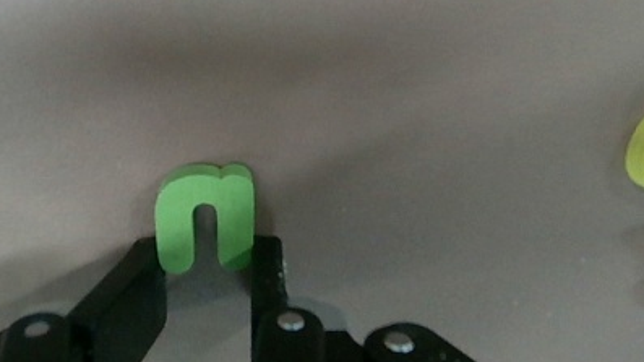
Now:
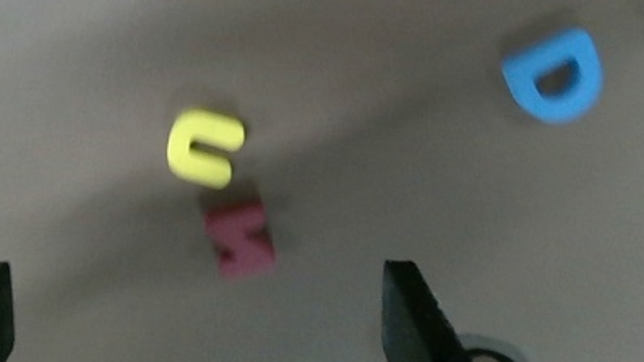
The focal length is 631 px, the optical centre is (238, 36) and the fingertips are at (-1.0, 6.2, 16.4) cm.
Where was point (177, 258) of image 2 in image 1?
[617, 301]
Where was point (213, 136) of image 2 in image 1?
out of view
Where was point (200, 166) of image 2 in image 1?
out of view
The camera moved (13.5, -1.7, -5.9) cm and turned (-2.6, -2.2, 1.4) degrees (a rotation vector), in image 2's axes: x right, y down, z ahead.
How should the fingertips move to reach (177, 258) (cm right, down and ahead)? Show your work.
Same point in image 1: (617, 301)
Lens distortion: small
With the camera's turn undone = (617, 301) rotated by (2.6, 2.2, -1.4) degrees = (650, 264)
Disparity in x = 650 - 177 = 473 px
Pixels from centre = 650 - 238 = 412 px
Depth = (focal length * move right - pixels from centre * move ahead) / disparity = (631 * 13.5 - 412 * (-5.9)) / 473 = (8518.5 - (-2430.8)) / 473 = 10949.3 / 473 = 23.1 cm
Right of the camera = (x - centre x) * depth / focal length = (177 - 238) * 23.1 / 631 = -2.2 cm
Down from the camera = (y - centre y) * depth / focal length = (258 - 36) * 23.1 / 631 = 8.1 cm
From the fingertips = (right, down, depth) - fingertips = (-2.2, 8.1, 23.1) - (-1.0, 6.2, 16.4) = (-1.2, 1.9, 6.7) cm
Between the fingers? no
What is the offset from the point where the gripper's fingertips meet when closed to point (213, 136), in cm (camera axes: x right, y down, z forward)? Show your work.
Same point in image 1: out of view, so can't triangulate
Depth by eye ~ 21.4 cm
Right of the camera = (x - centre x) * depth / focal length = (213 - 238) * 21.4 / 631 = -0.8 cm
Down from the camera = (y - centre y) * depth / focal length = (136 - 36) * 21.4 / 631 = 3.4 cm
From the fingertips = (right, down, depth) - fingertips = (-0.8, 3.4, 21.4) - (-1.0, 6.2, 16.4) = (0.2, -2.8, 5.0) cm
Between the fingers? no
